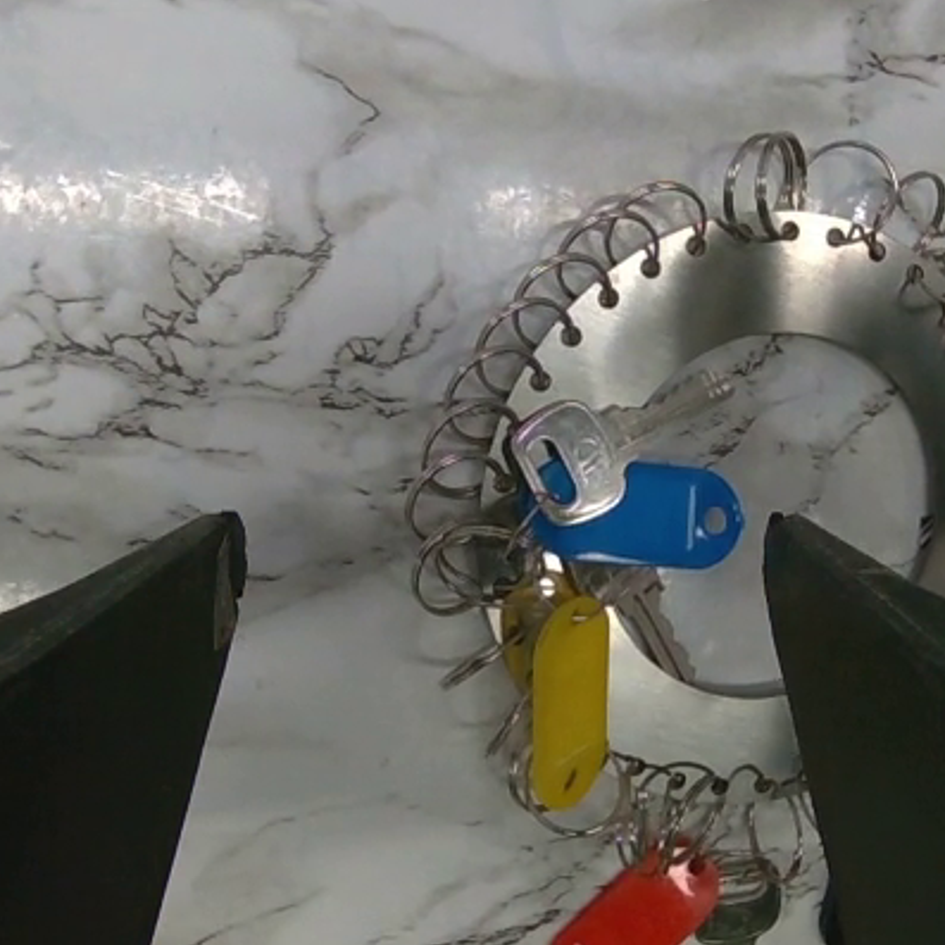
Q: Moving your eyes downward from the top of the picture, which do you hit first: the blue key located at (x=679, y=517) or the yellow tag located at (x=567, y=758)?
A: the blue key
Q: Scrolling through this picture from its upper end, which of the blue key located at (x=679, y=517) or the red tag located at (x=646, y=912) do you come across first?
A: the blue key
